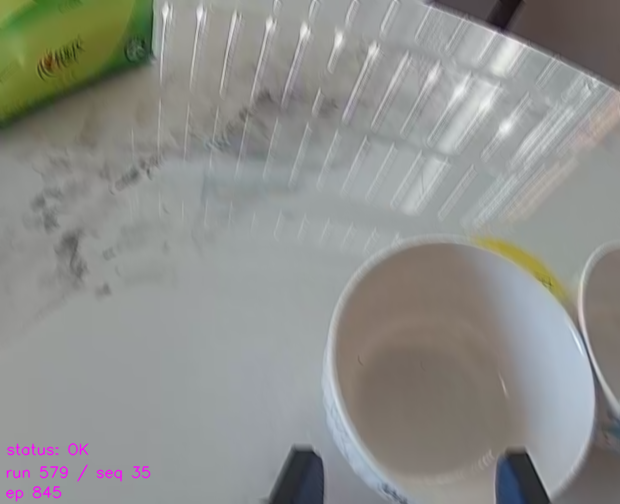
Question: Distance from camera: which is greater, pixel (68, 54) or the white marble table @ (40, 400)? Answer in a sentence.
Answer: Looking at pixel (68, 54) and the white marble table @ (40, 400), the one further back is pixel (68, 54).

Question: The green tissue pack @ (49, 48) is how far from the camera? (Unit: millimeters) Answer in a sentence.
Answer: Seen from the camera, the green tissue pack @ (49, 48) lies at a depth of 255 mm.

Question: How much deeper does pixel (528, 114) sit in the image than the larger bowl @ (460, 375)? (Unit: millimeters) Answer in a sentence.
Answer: The front-to-back separation from the larger bowl @ (460, 375) back to pixel (528, 114) is 166 mm.

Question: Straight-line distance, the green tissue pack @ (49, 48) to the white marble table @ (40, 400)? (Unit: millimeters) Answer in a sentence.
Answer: distance from the green tissue pack @ (49, 48) to the white marble table @ (40, 400) is roughly 190 mm

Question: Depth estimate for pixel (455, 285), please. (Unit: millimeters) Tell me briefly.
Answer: Pixel (455, 285) lies at roughly 219 mm from the camera.

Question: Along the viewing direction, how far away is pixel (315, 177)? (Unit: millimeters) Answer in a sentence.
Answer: Seen from the camera, pixel (315, 177) lies at a depth of 298 mm.

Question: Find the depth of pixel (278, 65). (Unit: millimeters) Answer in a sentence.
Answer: From where the picture was taken, pixel (278, 65) is about 348 mm away.

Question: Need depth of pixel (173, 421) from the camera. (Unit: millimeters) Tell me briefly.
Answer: Pixel (173, 421) sits 208 mm from the camera.

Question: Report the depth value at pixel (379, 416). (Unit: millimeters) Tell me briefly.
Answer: The depth at pixel (379, 416) is 219 mm.

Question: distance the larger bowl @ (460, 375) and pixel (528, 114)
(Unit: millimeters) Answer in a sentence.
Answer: The real-world distance between the larger bowl @ (460, 375) and pixel (528, 114) is approximately 266 mm.

